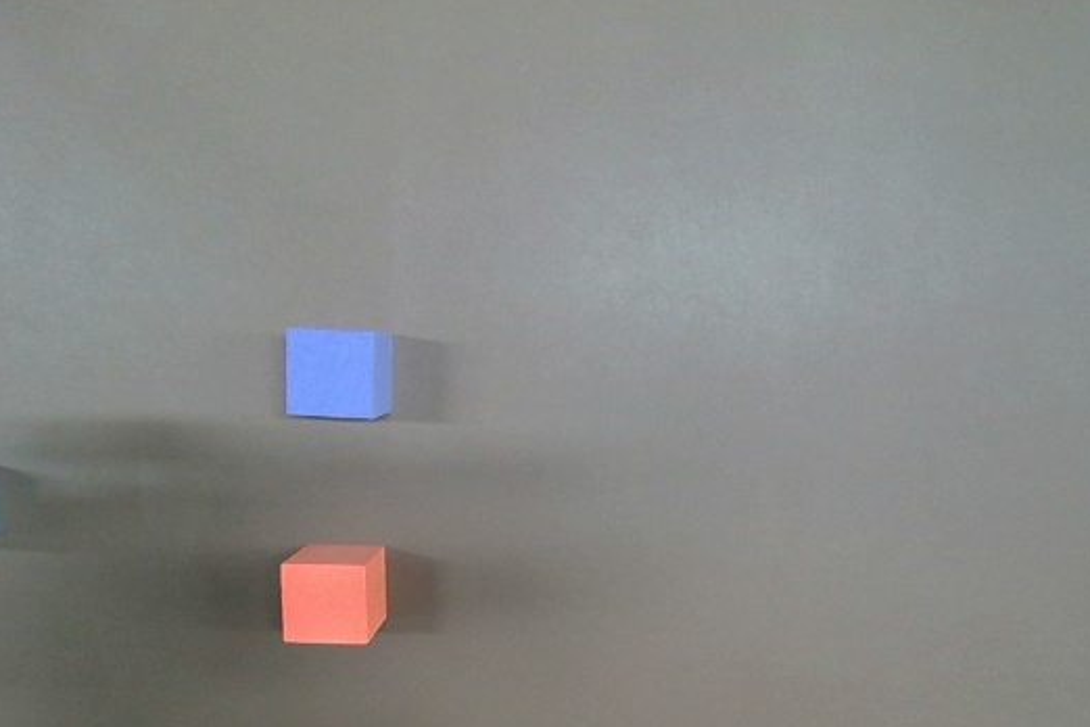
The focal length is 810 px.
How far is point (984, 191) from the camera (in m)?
0.603
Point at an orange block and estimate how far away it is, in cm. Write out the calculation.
Position in the image: (333, 583)
Opposite edges: (282, 595), (385, 595)
Size in pixels = 385 − 282 = 103 px
True size ≈ 7.3 cm
Distance = focal length × true size ÷ size in pixels = 810 × 7.3 ÷ 103 = 57.4 cm
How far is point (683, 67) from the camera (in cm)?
58.2
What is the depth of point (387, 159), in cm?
58.8
